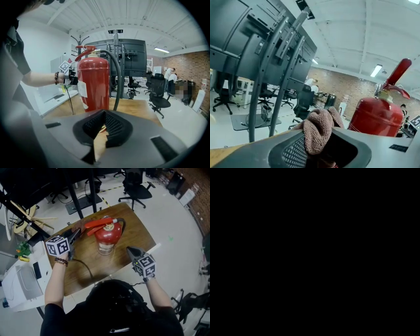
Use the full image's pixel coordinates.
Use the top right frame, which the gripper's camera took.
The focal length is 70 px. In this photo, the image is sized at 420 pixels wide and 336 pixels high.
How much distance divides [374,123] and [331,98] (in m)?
3.85

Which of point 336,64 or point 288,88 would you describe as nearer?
point 288,88

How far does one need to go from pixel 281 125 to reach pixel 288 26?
5.873ft

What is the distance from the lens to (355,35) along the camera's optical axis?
5.817 feet

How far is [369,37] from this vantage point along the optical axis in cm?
157.7

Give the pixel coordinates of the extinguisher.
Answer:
[383,115]

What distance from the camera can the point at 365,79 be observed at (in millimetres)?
3517

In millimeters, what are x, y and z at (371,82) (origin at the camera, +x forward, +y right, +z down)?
(3363, 3061, -106)

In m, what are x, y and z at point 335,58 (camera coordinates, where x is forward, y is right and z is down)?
(3.735, 1.062, -1.372)

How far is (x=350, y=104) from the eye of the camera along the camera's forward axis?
3.57m

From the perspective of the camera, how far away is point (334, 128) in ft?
0.28

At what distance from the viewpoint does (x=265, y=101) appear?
1.97m

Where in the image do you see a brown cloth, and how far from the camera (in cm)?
(319, 130), 8.1 cm

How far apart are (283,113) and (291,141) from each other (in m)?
2.33

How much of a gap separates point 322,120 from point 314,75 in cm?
487.7

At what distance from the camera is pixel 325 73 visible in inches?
181.63

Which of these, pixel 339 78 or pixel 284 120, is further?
pixel 339 78

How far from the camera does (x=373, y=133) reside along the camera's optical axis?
10.0 centimetres

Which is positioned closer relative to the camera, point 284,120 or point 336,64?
point 284,120
